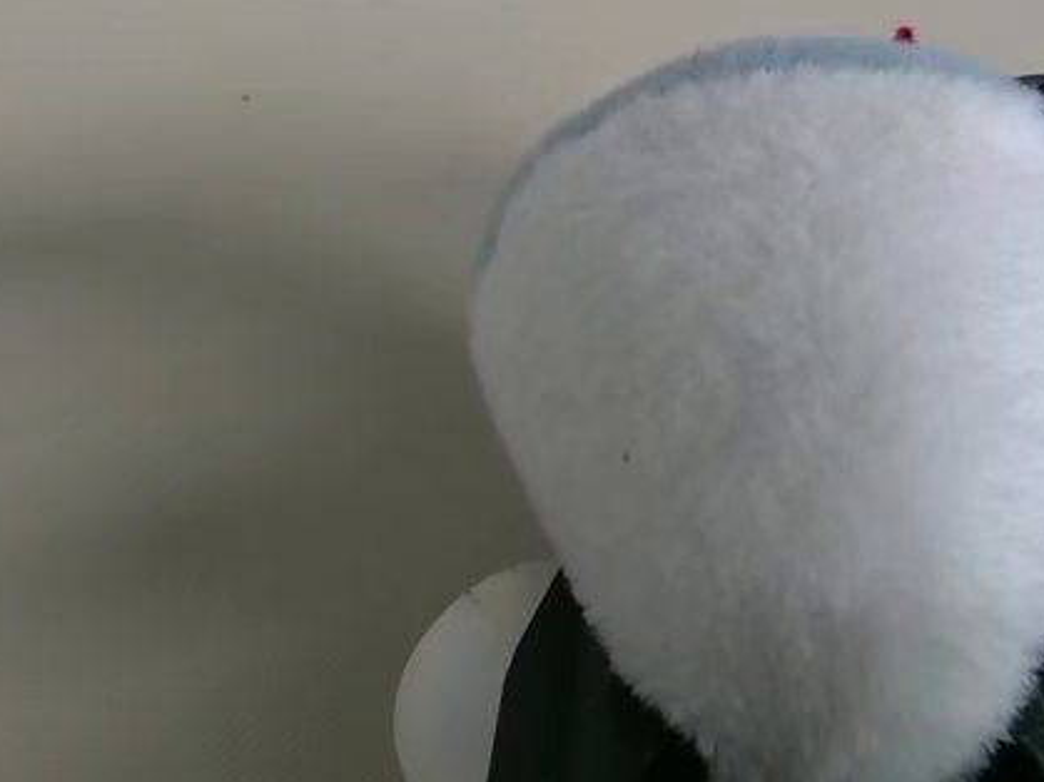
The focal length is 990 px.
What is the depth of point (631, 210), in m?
0.062
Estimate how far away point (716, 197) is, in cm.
6.0
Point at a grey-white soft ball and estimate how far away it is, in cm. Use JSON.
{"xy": [820, 481], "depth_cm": 5.7}
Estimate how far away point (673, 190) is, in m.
0.061
